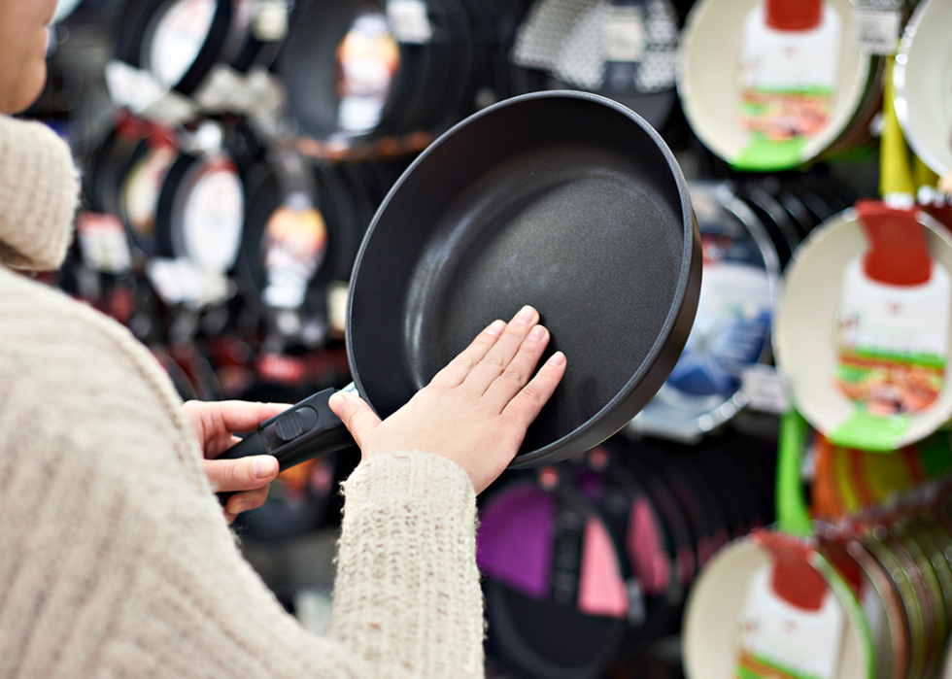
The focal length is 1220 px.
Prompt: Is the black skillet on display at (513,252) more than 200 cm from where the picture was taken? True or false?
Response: False

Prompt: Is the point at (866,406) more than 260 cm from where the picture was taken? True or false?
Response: False

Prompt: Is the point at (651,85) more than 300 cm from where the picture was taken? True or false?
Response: False

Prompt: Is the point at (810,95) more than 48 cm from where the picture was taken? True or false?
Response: True

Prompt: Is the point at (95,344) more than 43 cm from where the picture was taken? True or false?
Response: True

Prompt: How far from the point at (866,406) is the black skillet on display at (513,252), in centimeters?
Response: 42.7 cm

